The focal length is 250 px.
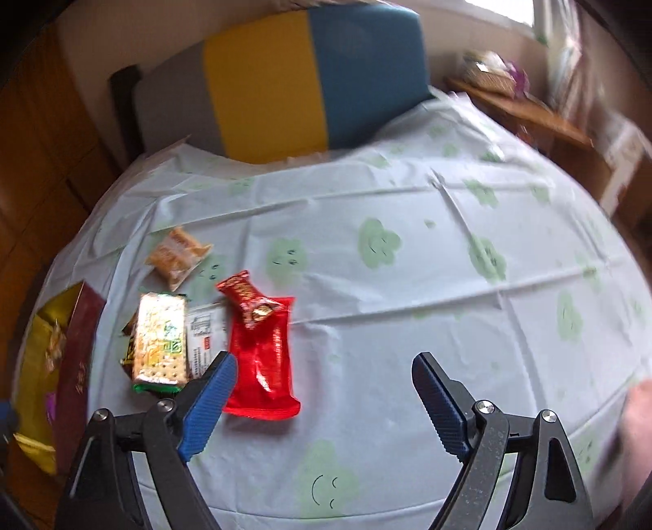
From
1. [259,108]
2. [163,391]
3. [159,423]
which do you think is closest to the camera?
[159,423]

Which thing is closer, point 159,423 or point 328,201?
point 159,423

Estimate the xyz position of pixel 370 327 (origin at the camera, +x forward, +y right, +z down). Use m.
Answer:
(0.208, 0.039, 0.037)

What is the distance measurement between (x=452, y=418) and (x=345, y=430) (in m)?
0.117

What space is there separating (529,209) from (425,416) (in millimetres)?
317

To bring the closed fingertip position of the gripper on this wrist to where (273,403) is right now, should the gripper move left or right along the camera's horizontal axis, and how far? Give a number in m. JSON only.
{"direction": "left", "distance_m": 0.039}

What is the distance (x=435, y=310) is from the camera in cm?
20.7

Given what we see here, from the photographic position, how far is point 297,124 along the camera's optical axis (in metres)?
0.719

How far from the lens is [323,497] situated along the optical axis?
0.132 metres

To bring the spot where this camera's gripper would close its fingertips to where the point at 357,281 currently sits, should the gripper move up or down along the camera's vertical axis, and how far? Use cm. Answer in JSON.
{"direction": "up", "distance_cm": 4.0}

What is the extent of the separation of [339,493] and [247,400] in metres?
0.101

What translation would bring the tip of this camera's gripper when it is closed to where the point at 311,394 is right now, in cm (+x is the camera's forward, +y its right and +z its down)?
(5.3, -1.1, 4.9)

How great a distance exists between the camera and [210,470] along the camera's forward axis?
0.148 m

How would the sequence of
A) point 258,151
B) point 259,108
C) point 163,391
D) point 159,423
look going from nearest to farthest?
point 159,423 < point 163,391 < point 259,108 < point 258,151

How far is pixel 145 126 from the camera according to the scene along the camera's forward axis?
0.664 m

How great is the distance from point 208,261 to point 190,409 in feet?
0.789

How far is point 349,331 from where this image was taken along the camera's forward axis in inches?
8.21

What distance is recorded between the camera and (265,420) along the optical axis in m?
0.173

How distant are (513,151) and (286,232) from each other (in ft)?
1.651

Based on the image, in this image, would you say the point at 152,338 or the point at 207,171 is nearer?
the point at 152,338

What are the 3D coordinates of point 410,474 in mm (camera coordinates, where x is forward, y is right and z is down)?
(134, 62, 137)

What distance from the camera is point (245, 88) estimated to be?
0.615 meters

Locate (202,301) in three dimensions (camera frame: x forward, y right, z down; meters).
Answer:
(0.246, -0.130, 0.017)

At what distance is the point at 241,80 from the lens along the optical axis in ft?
1.942

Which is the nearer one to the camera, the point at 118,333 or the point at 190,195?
the point at 118,333

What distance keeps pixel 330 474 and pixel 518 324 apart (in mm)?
209

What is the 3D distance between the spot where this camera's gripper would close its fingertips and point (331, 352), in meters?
0.074
